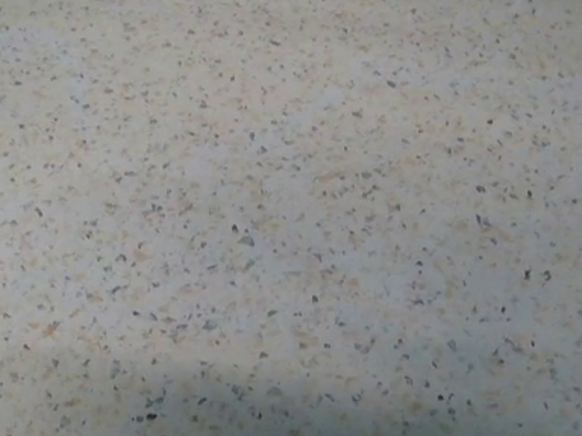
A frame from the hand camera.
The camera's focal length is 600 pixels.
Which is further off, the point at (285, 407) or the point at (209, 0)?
The point at (209, 0)

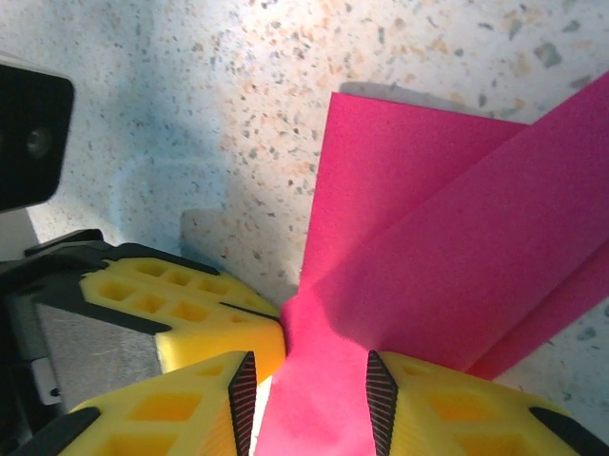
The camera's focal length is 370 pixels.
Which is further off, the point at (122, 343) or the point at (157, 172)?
The point at (157, 172)

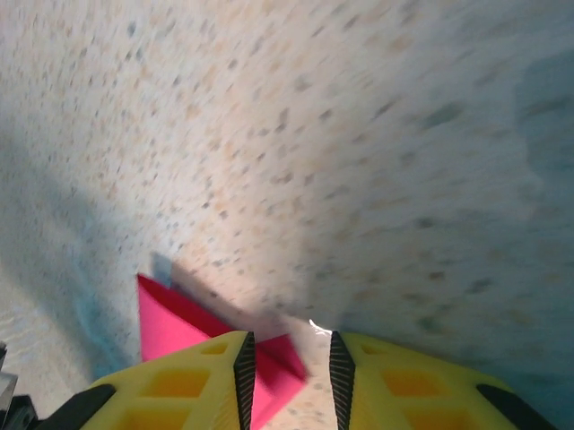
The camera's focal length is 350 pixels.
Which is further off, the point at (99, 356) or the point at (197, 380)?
The point at (99, 356)

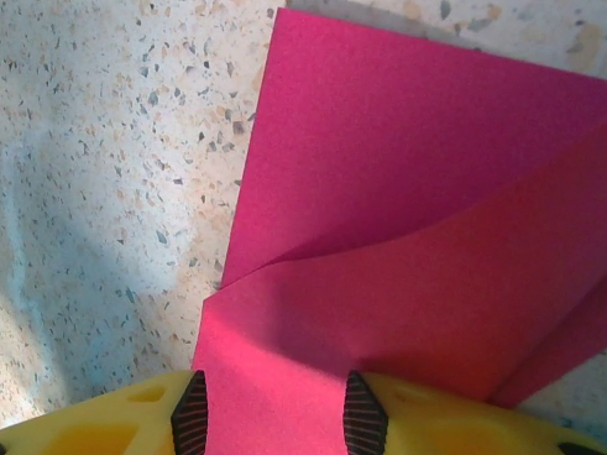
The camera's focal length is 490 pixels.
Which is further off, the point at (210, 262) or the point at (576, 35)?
The point at (210, 262)

